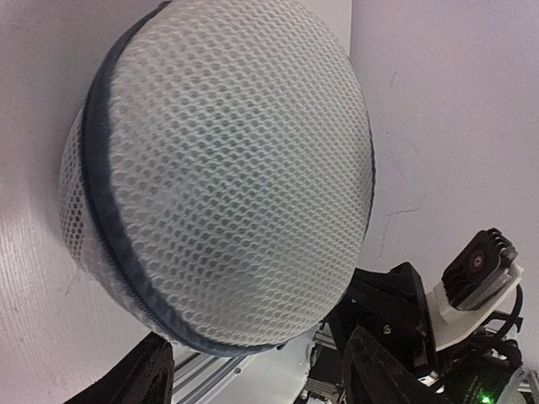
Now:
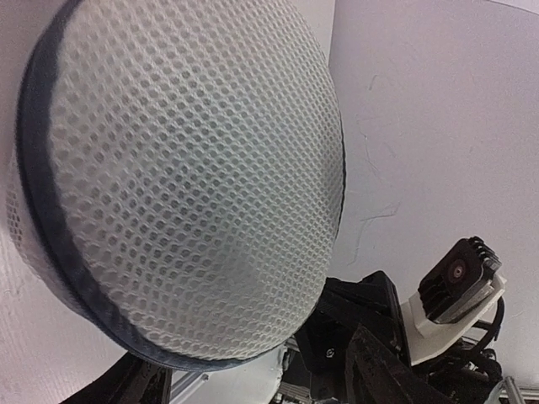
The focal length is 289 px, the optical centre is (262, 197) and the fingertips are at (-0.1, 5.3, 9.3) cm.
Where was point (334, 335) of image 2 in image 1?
[366, 322]
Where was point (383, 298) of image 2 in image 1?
[410, 287]
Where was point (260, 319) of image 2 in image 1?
[291, 310]
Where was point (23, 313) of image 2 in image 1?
[71, 312]
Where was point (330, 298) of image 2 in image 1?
[361, 287]
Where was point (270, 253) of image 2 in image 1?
[302, 251]
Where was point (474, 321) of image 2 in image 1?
[493, 308]
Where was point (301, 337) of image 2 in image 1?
[335, 325]
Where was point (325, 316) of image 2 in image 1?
[356, 305]
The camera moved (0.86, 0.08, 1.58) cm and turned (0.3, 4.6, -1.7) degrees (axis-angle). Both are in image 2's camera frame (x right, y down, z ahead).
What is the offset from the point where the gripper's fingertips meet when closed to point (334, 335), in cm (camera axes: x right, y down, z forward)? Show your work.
Same point in image 1: (366, 322)
Lens distortion: too large to triangulate
Depth ≈ 16.7 cm
Right of the camera ≈ 4.6 cm
Down from the camera ≈ 8.9 cm
From the fingertips = (right, down, depth) - fingertips = (4.6, 8.9, 16.7) - (-0.1, 5.3, 9.3) = (4.7, 3.6, 7.4) cm
Is that point where the fingertips would close? no
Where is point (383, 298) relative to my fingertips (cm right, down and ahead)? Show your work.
Same point in image 1: (410, 287)
Lens distortion: too large to triangulate
Depth ≈ 17.8 cm
Right of the camera ≈ 8.3 cm
Down from the camera ≈ 6.9 cm
From the fingertips = (right, down, depth) - fingertips = (8.3, 6.9, 17.8) - (-0.1, 5.3, 9.3) = (8.4, 1.6, 8.5) cm
Is that point where the fingertips would close? no
